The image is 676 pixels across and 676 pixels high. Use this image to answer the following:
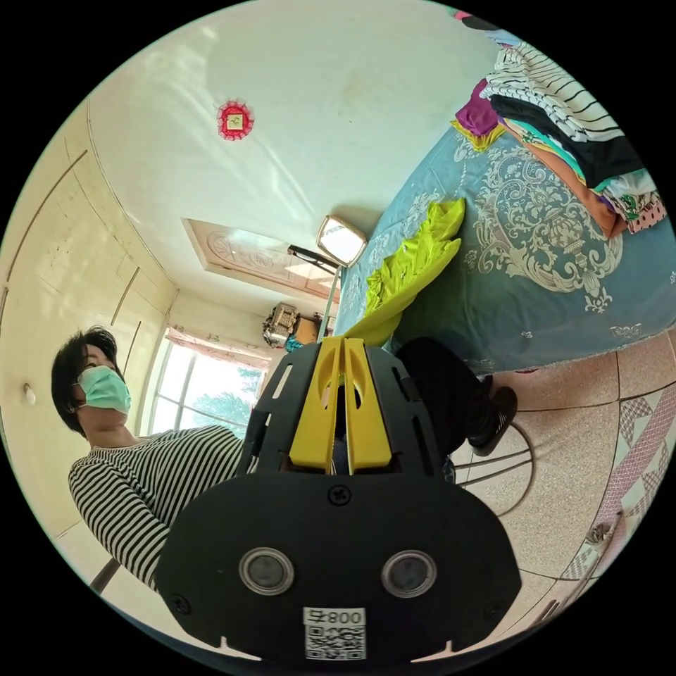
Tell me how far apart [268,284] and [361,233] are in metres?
2.02

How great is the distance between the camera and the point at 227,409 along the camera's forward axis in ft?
12.35

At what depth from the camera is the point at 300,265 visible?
7.973 feet

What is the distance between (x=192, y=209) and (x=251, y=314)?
8.694 feet

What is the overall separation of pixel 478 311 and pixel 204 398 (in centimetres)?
483.9

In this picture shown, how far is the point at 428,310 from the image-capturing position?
55.7 cm

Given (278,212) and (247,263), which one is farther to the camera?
(247,263)

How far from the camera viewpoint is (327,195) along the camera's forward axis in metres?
1.29

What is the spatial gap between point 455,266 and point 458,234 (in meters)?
0.13

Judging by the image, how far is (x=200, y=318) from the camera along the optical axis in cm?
360.4

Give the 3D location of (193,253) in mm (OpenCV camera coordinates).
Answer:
(-2203, -1338, 2312)

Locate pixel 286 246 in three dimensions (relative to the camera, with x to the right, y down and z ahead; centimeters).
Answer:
(-62.3, -112.7, 209.6)

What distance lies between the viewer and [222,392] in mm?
3782

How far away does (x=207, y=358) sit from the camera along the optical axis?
380.6 cm

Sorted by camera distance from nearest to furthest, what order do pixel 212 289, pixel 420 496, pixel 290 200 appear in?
pixel 420 496
pixel 290 200
pixel 212 289

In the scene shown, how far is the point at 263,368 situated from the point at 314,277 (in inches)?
88.22

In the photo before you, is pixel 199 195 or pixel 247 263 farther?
pixel 247 263

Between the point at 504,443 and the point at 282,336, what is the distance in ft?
10.46

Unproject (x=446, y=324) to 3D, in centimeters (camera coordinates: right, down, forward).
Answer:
(28.5, -5.0, 48.4)

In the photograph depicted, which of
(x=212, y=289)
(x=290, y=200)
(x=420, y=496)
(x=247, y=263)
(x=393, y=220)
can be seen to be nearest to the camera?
(x=420, y=496)

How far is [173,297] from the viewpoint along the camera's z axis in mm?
3466

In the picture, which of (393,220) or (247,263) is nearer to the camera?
(393,220)

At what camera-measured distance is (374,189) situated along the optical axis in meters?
1.15
